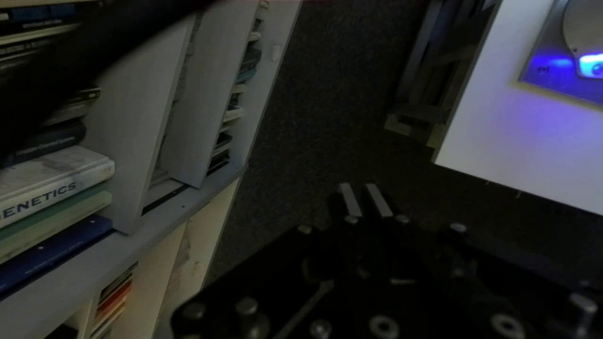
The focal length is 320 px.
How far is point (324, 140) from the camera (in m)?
1.373
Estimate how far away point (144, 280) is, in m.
1.049
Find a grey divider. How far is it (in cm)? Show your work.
Position in the image: (126, 118)
Edges: (92, 107), (164, 126)
Apparent size = √((164 − 92)² + (126 − 107)²) = 74 px
Actual size ≈ 13.5 cm
Distance from the camera = focal length × actual size / apparent size = 320 × 13.5 / 74 = 58.4 cm
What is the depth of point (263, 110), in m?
1.301
